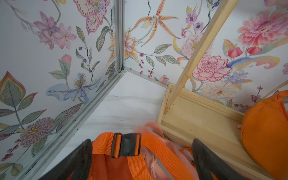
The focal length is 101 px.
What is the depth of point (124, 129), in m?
0.385
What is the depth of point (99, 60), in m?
0.460
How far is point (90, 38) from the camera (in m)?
0.368
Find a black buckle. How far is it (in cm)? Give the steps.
Location: (125, 145)
Edge pixels: (111, 145), (140, 146)
Span in pixels = √((140 - 111)² + (146 - 145)²) = 29 px
True span ≈ 6.1 cm
Distance = focal length × true span / span in pixels = 101 × 6.1 / 29 = 21.2 cm
